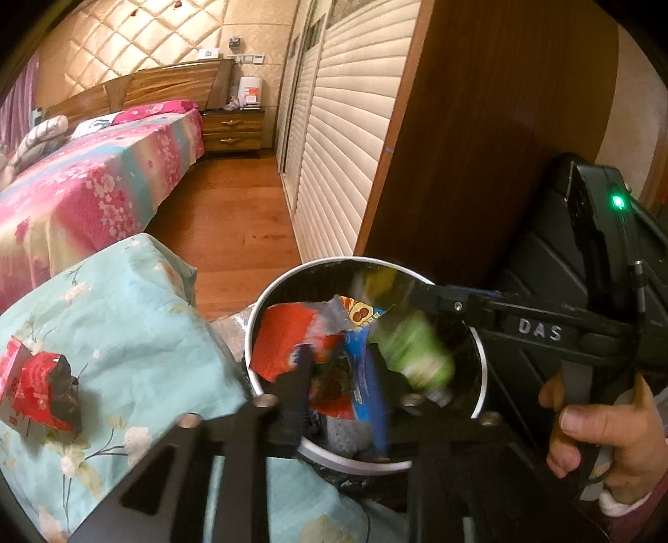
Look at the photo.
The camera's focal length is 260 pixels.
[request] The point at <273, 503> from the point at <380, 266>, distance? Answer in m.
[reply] 0.221
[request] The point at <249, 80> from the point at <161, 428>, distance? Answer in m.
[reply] 2.158
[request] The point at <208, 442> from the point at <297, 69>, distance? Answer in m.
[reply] 1.661
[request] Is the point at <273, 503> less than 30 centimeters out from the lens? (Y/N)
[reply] Y.
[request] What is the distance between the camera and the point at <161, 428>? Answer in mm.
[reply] 140
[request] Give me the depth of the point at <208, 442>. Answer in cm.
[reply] 6.5
